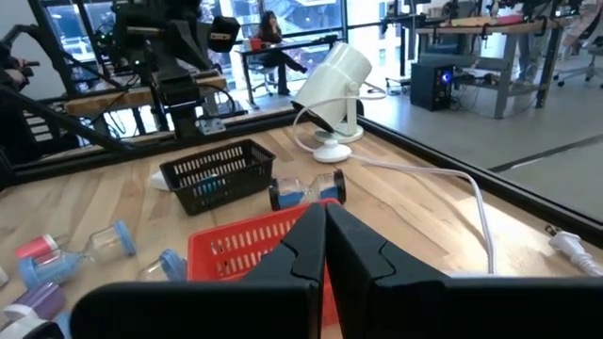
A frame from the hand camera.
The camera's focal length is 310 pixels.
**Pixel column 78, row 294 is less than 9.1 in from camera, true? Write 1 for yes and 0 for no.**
0

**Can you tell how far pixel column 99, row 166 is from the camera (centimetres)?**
65.0 cm

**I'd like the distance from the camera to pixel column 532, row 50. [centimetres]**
297.6 cm

